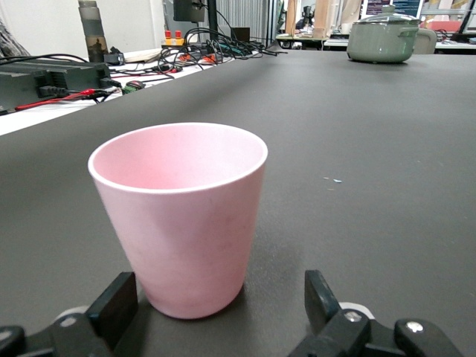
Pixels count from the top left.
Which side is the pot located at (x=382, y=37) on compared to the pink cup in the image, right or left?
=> right
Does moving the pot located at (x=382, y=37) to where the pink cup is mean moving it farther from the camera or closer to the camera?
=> closer
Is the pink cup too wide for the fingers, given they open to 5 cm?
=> yes
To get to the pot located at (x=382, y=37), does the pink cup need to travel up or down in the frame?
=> up
